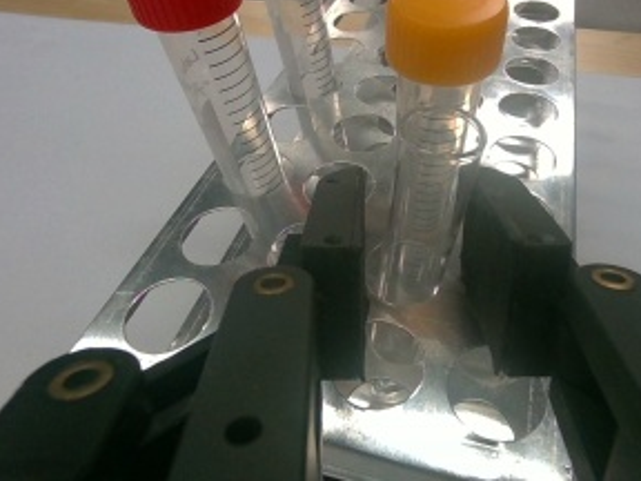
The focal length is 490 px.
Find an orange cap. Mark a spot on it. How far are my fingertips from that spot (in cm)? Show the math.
Where the fingertips would meet: at (418, 242), depth ≈ 11.2 cm
Orange cap: at (448, 7), depth ≈ 7.7 cm
Ahead = object depth - fingertip depth = 7.7 - 11.2 = -3.5 cm
Right of the fingertips ≈ 0.2 cm
Down from the fingertips ≈ -3.9 cm
Total distance = √(ahead² + right² + down²) = √((-3.5)² + 0.2² + (-3.9)²) = 5.2 cm
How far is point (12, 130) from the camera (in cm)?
27.1
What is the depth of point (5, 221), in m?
0.224
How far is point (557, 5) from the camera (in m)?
0.202
